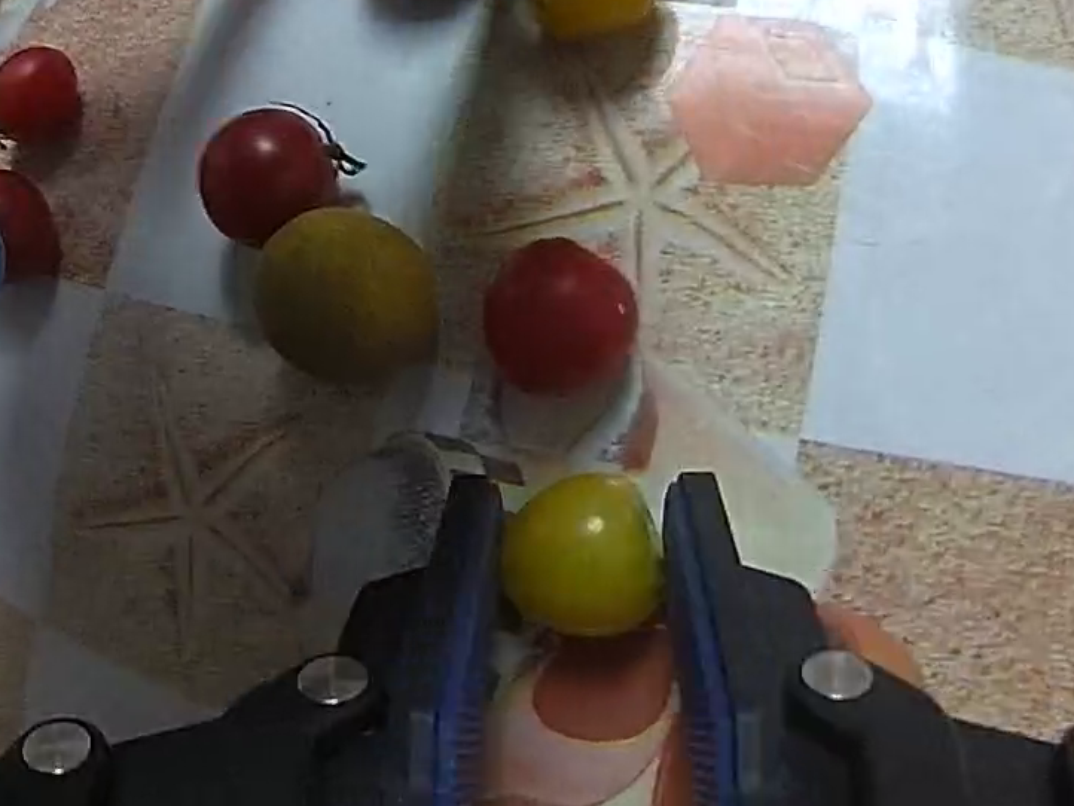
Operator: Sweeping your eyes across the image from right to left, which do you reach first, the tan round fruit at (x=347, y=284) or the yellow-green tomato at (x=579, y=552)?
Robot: The yellow-green tomato
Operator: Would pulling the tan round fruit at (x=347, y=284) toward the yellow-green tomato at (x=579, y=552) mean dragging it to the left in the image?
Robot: No
